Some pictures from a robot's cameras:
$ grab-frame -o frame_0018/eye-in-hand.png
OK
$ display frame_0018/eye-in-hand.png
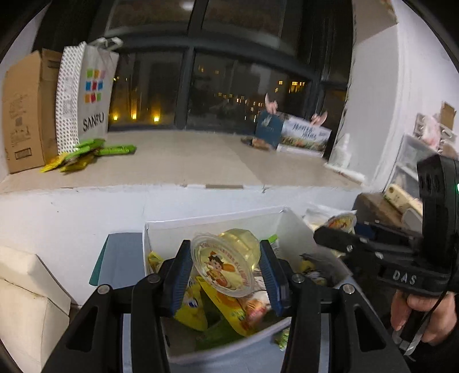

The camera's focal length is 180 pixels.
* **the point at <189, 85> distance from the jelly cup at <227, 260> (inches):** 31.6
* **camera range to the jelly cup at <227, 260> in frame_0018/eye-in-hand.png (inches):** 4.3
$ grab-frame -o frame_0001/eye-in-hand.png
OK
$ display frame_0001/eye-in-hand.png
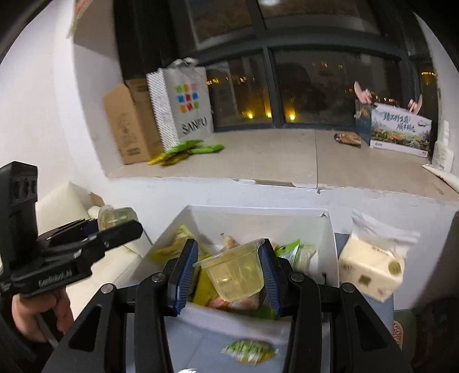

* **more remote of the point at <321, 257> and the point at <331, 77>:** point at <331, 77>
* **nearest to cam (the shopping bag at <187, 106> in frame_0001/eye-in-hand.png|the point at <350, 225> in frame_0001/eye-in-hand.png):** point at <350, 225> in frame_0001/eye-in-hand.png
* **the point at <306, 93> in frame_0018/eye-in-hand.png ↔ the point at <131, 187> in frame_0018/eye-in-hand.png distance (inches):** 40.1
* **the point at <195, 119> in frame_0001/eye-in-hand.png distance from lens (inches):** 31.5
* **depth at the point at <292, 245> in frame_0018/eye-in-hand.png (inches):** 13.4
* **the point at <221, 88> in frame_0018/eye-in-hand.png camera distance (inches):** 28.6
